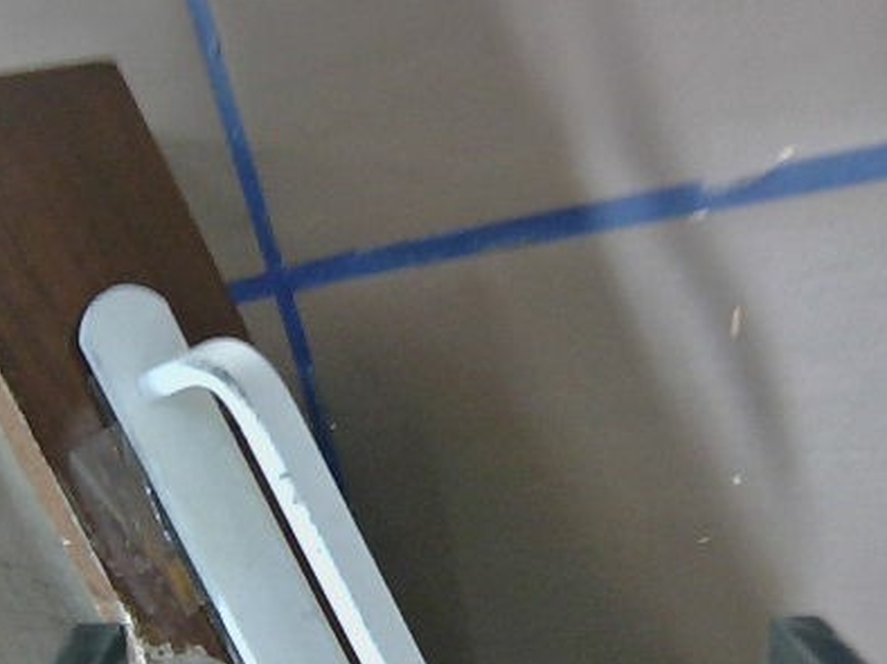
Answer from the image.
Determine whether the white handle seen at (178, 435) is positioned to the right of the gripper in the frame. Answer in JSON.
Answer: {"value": false}
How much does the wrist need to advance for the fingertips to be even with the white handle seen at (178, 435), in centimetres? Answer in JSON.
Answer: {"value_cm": 9.1}
